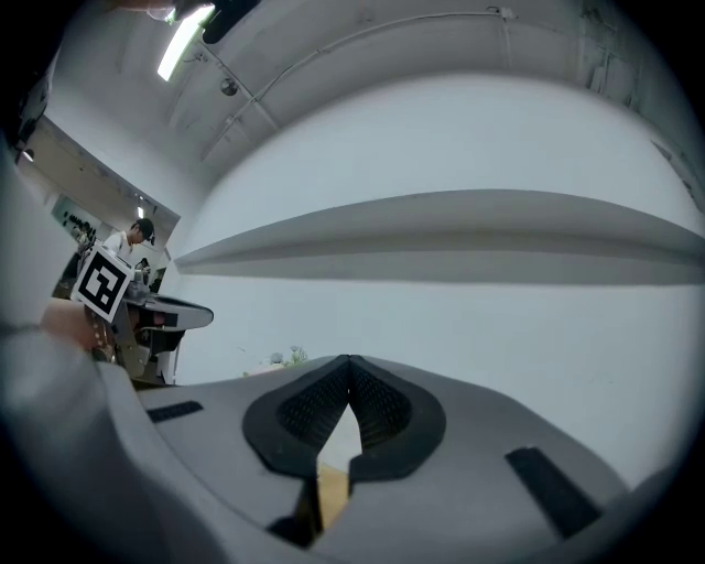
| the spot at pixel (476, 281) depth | 37.3 cm |
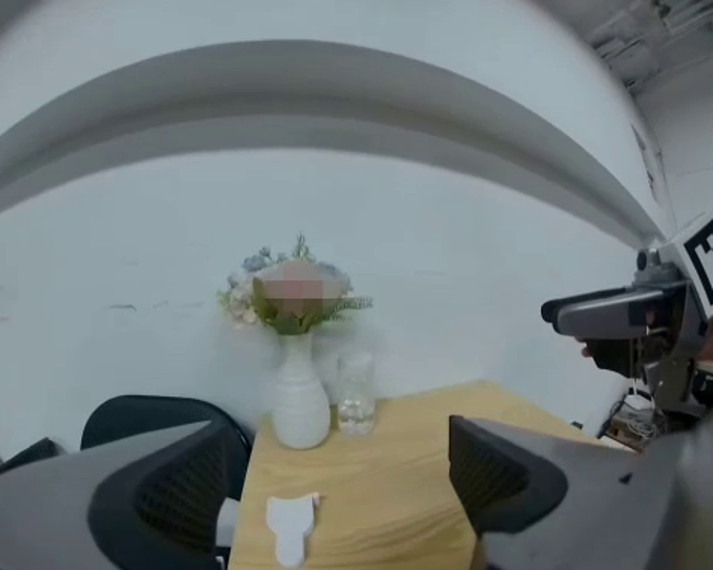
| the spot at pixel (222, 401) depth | 39.6 cm |
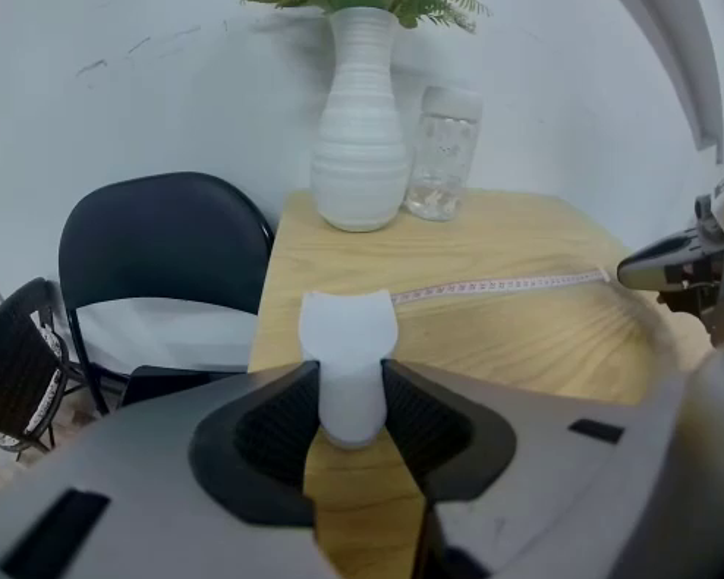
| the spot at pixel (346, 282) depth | 17.3 cm |
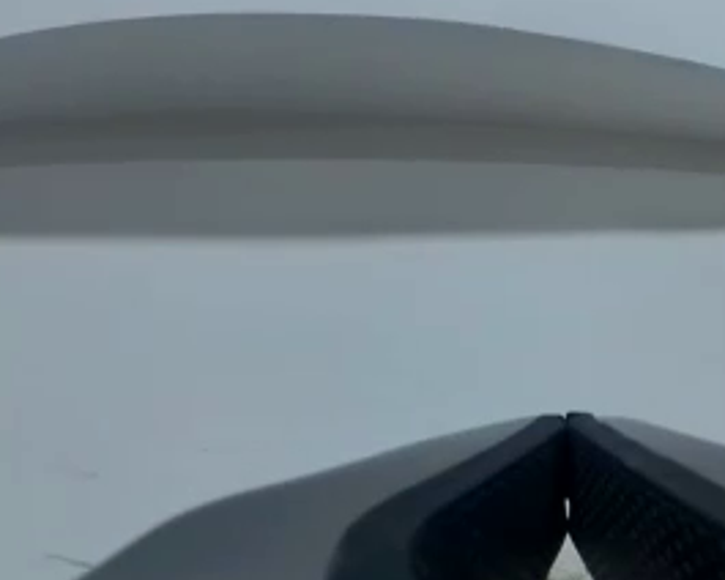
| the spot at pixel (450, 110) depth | 48.1 cm |
